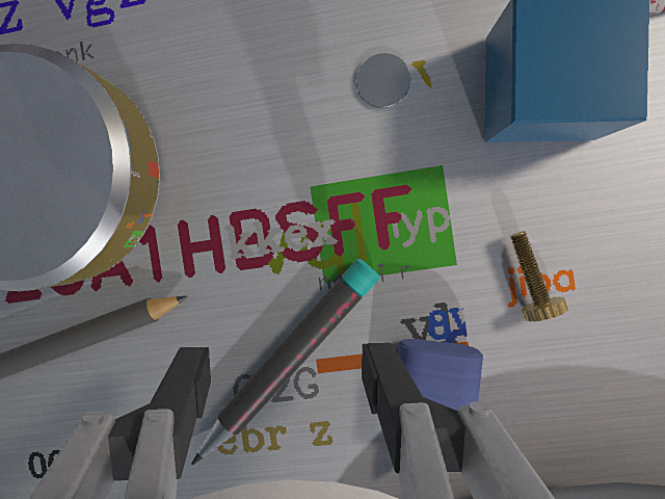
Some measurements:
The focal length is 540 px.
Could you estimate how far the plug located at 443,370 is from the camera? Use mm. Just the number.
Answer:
187
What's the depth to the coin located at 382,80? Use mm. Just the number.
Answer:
200
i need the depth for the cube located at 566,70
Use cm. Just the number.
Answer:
16.3
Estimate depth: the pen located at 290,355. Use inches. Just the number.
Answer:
7.8
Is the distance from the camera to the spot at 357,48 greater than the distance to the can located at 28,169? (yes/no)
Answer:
Yes.
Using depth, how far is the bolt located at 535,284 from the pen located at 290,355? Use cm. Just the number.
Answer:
8.9
